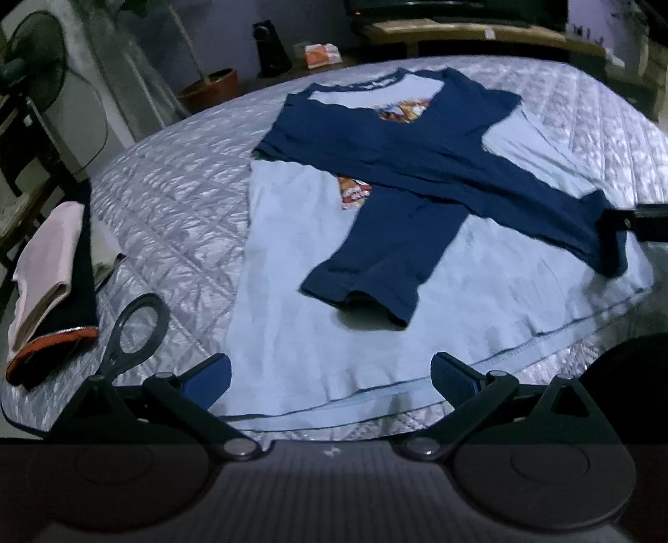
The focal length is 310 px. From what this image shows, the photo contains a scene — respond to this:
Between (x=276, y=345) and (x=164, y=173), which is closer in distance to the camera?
(x=276, y=345)

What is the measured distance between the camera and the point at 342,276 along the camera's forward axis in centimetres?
21.0

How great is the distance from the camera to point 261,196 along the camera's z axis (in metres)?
0.29

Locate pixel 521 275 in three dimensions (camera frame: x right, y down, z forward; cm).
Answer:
(12.9, -0.5, 17.9)

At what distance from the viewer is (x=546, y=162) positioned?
0.764 feet

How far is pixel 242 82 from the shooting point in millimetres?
1051

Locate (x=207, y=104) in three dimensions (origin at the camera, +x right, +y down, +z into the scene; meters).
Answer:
(-0.412, -0.606, 0.866)

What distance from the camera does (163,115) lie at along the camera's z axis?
0.90 metres

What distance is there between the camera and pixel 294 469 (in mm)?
52

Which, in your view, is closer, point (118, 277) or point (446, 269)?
point (446, 269)

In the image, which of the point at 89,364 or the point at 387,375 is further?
the point at 89,364

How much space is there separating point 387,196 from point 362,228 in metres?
0.04

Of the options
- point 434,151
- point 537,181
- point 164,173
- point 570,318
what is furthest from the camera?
point 164,173

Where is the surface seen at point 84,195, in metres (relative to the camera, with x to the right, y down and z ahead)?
(-0.302, -0.108, 0.281)

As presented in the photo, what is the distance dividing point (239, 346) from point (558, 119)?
461 millimetres

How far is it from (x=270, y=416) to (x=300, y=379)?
29 mm

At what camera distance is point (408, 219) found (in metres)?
0.23

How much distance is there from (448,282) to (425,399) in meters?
0.08

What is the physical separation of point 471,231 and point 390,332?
0.10 m

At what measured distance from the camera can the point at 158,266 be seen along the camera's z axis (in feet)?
0.90

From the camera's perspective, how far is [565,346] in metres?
0.14

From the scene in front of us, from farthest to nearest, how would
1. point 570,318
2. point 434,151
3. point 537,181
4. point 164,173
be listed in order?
1. point 164,173
2. point 434,151
3. point 537,181
4. point 570,318

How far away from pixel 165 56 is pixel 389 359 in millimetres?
1497
